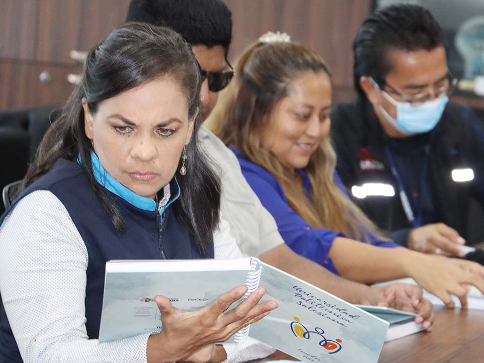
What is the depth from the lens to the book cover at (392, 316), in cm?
283.5
